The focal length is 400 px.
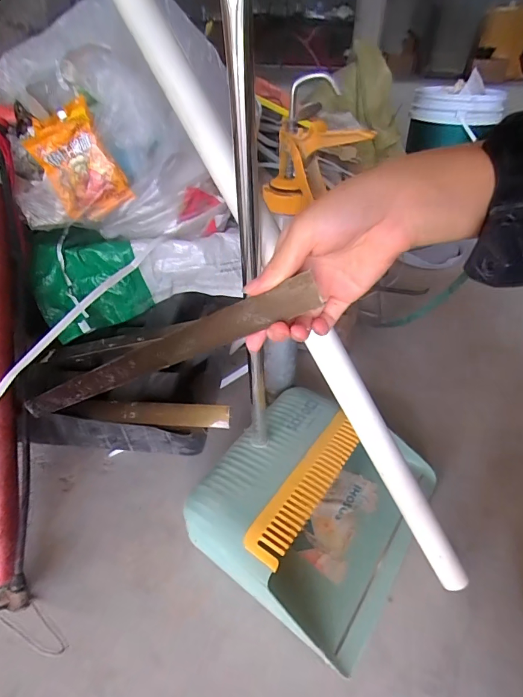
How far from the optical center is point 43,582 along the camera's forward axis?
47.5 centimetres

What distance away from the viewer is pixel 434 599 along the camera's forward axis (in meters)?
0.46

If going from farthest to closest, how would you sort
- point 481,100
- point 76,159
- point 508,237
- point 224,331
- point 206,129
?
1. point 481,100
2. point 76,159
3. point 206,129
4. point 224,331
5. point 508,237

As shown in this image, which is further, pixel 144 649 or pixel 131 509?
pixel 131 509

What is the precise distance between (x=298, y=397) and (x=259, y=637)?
0.980 ft

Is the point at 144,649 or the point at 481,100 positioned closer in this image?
the point at 144,649

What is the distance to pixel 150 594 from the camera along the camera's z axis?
0.47 m

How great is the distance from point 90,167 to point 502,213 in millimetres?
499

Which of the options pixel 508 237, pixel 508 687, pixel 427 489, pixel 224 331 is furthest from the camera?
pixel 427 489

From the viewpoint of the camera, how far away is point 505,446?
0.66 meters

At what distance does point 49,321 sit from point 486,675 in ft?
2.26

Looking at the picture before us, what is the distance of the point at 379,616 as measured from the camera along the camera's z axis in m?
0.45

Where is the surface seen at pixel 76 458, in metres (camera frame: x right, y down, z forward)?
(-0.284, 0.169, 0.613)

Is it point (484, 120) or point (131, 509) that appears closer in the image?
point (131, 509)

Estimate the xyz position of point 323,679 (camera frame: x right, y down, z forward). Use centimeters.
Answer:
(6.4, 33.9, 40.7)

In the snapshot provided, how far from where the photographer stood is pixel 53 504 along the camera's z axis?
55.0cm

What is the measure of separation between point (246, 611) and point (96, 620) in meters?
0.17

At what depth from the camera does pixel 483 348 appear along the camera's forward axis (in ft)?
2.53

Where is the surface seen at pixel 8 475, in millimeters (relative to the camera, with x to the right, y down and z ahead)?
(-295, 148, 464)

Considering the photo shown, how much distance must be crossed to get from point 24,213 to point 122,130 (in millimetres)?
169

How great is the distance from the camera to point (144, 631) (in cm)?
44.4

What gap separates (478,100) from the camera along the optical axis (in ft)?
4.08

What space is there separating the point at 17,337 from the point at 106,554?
301 millimetres
